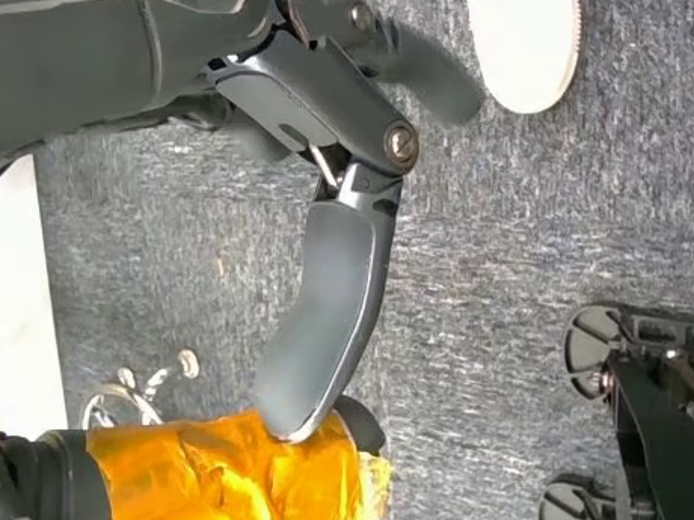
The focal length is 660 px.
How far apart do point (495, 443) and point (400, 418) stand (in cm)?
9.8

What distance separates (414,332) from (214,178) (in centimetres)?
29.1

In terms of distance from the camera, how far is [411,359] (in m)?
0.595

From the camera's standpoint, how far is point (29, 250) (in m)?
1.027

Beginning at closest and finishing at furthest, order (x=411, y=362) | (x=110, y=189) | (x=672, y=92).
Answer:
(x=672, y=92)
(x=411, y=362)
(x=110, y=189)

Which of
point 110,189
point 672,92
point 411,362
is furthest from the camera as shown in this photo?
point 110,189

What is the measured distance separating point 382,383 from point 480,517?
0.483 ft

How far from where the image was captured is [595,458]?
501 mm

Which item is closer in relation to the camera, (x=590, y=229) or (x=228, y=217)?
(x=590, y=229)

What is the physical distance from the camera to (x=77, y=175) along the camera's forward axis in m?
0.895

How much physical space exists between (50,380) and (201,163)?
1.818ft

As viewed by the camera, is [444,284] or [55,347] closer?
[444,284]

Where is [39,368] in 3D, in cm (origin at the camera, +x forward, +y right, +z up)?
(106.7, -49.4, -17.5)

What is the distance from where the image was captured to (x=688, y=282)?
433 millimetres

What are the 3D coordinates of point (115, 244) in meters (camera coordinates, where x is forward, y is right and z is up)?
(0.875, -0.306, 0.020)

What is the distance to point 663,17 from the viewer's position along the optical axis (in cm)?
41.0

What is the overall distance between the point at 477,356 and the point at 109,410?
635 mm

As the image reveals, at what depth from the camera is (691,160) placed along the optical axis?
416mm

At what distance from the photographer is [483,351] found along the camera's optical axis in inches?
21.43

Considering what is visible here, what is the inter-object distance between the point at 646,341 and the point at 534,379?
0.101 meters

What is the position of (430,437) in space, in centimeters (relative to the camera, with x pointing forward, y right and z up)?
(59.9, 7.7, -16.3)

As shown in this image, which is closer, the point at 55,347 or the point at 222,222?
the point at 222,222

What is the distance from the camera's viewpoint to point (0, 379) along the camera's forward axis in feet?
3.534
